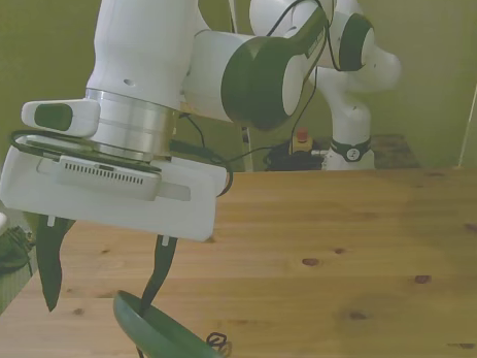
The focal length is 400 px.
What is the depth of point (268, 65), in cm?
39.1
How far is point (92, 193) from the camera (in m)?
0.382
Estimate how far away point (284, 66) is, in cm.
39.9
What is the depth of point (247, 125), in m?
0.430
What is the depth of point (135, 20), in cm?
34.4
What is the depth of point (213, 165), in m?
0.413
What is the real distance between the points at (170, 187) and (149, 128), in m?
0.062
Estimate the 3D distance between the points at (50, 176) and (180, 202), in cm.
11.9
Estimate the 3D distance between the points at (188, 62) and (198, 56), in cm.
2.7
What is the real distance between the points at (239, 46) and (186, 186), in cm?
14.9
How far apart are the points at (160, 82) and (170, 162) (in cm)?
7.6
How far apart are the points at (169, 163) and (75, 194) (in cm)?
9.1
